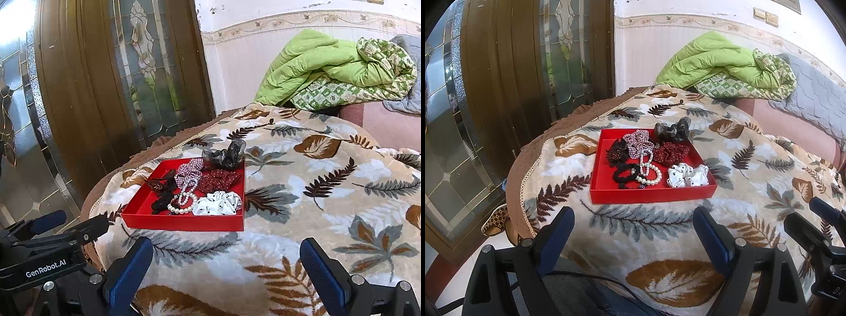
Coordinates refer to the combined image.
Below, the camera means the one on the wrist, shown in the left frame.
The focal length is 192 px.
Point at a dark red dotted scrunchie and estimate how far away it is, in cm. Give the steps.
Position in the image: (219, 179)
Endpoints: (198, 183), (240, 177)
Size in the image = sqrt((240 - 198)^2 + (183 - 177)^2) = 42 px
Actual size: about 9.3 cm
Depth = focal length * actual size / size in the image = 192 * 9.3 / 42 = 42.5 cm
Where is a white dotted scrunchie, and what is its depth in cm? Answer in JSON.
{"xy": [217, 203], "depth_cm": 30.5}
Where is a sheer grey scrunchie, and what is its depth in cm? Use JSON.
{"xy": [227, 152], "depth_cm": 42.1}
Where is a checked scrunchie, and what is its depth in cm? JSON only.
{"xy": [190, 169], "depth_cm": 44.3}
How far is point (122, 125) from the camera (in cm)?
84.6
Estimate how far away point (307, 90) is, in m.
0.682
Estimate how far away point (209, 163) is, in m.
0.442
